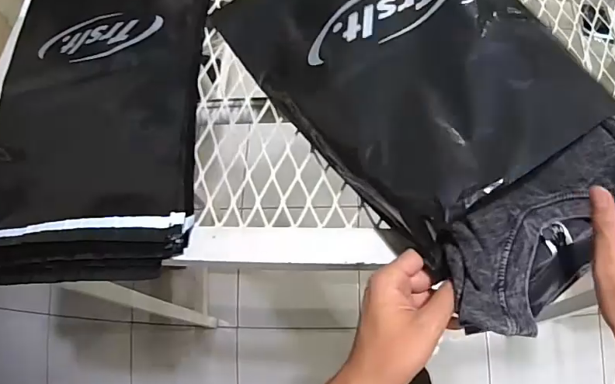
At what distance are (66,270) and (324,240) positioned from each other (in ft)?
0.865

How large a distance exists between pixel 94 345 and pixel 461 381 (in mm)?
1256

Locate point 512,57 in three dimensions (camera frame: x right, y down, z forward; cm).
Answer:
(18.3, -12.6, 39.7)

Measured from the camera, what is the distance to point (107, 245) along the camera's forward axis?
1.396ft

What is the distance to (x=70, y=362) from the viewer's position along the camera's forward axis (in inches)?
59.63

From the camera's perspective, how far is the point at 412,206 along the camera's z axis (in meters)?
0.367

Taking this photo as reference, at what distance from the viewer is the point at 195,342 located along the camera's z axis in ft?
4.846

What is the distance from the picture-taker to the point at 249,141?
1.595 ft

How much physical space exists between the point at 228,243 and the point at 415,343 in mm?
196

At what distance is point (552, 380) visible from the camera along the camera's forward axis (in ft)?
4.425

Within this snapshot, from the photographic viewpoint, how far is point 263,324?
1.458 metres

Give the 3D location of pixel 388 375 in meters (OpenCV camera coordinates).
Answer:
(0.056, 0.136, 0.334)

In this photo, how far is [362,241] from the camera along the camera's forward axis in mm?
427

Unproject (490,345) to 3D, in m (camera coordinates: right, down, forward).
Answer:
(0.557, 0.485, 1.362)

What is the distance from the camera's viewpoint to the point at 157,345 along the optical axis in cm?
151.0
